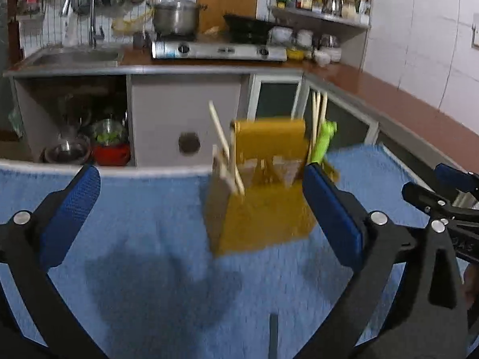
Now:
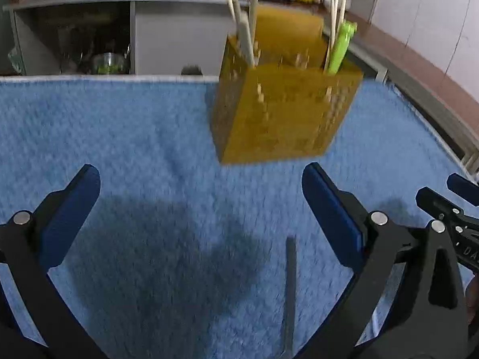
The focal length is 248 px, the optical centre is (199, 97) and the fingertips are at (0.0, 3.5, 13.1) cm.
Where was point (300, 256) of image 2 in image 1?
[282, 326]
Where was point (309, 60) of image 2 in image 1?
[291, 159]
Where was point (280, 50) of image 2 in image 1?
[264, 155]
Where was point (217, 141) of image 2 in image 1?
[210, 234]
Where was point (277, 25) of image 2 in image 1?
[259, 138]
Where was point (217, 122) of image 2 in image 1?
[210, 217]
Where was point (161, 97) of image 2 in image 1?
[159, 193]
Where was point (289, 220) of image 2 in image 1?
[272, 300]
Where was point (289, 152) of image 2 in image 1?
[274, 240]
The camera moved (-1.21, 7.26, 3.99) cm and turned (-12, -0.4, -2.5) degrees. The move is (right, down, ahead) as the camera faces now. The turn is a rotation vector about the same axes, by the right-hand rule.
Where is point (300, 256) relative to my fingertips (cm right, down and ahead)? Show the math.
Same point in image 1: (282, 326)
Lens distortion: too large to triangulate
Estimated depth ≈ 18.8 cm
Right of the camera ≈ 9.8 cm
Down from the camera ≈ 15.3 cm
Offset = (right, down, depth) − fingertips = (9.8, 15.3, 18.8) − (0.0, 3.5, 13.1) = (9.8, 11.8, 5.7) cm
Would closing now pinch that exact spot? no
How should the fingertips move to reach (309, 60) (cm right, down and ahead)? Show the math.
Same point in image 1: (291, 159)
Lens distortion: too large to triangulate
Estimated depth ≈ 30.2 cm
Right of the camera ≈ 14.5 cm
Down from the camera ≈ -4.8 cm
Offset = (right, down, depth) − fingertips = (14.5, -4.8, 30.2) − (0.0, 3.5, 13.1) = (14.5, -8.3, 17.1) cm
Would closing now pinch that exact spot? no
